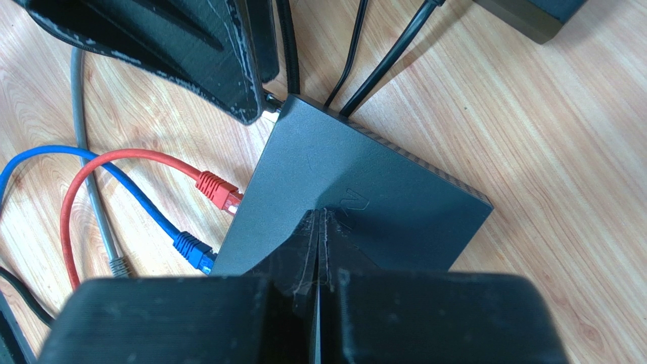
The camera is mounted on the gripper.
If you stretched a string from the spot at pixel (425, 209) straight to the spot at pixel (218, 246), how long would it be?
[a] 14.2 centimeters
[b] 28.5 centimeters
-> [a]
Which is closest to the camera between the spot at pixel (218, 246) and the spot at pixel (493, 62)?
[a] the spot at pixel (218, 246)
[b] the spot at pixel (493, 62)
-> [b]
Not the pixel distance, the real one: how far is the spot at pixel (250, 170) from the spot at pixel (493, 62)?
[a] 53.8 centimeters
[b] 7.0 centimeters
[c] 27.3 centimeters
[d] 13.9 centimeters
-> [d]
Please report the distance between the lens and the spot at pixel (61, 212).
[a] 25.4 centimeters
[b] 13.8 centimeters
-> [a]
Given the spot at pixel (250, 170) and the spot at pixel (425, 209), return the one closer to the camera.
[a] the spot at pixel (425, 209)
[b] the spot at pixel (250, 170)
-> [a]
How far is the spot at pixel (362, 245) to the spot at pixel (198, 208)?
[a] 4.4 centimeters
[b] 2.6 centimeters
[c] 12.4 centimeters
[d] 7.4 centimeters
-> [c]
